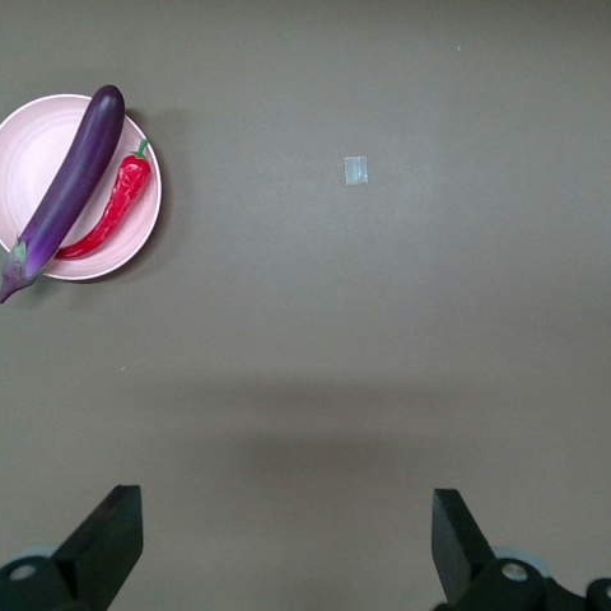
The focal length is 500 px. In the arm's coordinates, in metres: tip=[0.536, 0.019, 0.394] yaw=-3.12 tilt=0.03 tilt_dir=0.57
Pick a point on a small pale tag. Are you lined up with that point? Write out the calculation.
Small pale tag: at (355, 169)
Going straight down, the gripper lands at: (322, 328)
Gap right in the picture ≈ 0.041 m
Gap up in the picture ≈ 0.176 m
Picture right, in the arm's axes = (cos(yaw), sin(yaw)) = (cos(-3.12), sin(-3.12)) = (-1.000, -0.022)
Picture up, in the arm's axes = (-sin(yaw), cos(yaw)) = (0.022, -1.000)
Move = gap right · picture right + gap up · picture up = 0.041 · (-1.000, -0.022) + 0.176 · (0.022, -1.000) = (-0.037, -0.177) m
Target = tip + move = (0.536, 0.019) + (-0.037, -0.177) = (0.499, -0.158) m
Length of the move = √((-0.037)² + (-0.177)²) = 0.181 m
Lined up (within 0.02 m)? 0.181 ≥ 0.02, so no
